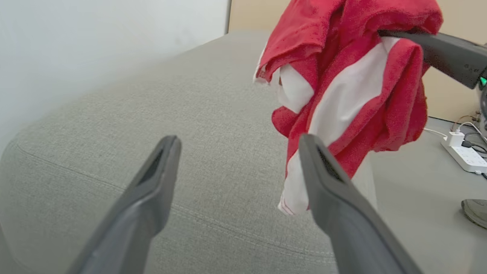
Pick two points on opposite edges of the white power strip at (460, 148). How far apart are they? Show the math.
Real span ≈ 18.5 cm
Edges: (448, 133), (481, 174)
Span in the image = √((481 - 448)² + (174 - 133)²) = 53 px
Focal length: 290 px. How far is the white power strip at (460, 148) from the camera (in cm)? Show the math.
Distance = focal length · real span / span in the image = 290 · 18.5 / 53 = 101.2 cm
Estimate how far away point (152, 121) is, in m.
0.452
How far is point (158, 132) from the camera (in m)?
0.431
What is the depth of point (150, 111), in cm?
47.3
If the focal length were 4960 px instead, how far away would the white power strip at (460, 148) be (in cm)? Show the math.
Distance = focal length · real span / span in the image = 4960 · 18.5 / 53 = 1731.3 cm
